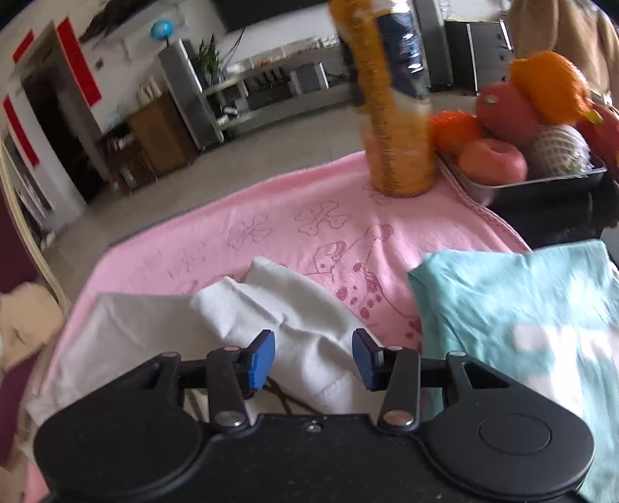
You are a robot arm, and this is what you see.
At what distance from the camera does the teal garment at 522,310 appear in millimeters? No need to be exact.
141 mm
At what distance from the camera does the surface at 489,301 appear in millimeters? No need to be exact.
152 mm
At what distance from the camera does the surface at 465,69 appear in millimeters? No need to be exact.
1467 mm
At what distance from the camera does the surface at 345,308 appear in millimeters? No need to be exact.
209 mm
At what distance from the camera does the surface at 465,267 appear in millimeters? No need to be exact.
175 mm
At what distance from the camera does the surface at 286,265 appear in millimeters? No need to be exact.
294 mm
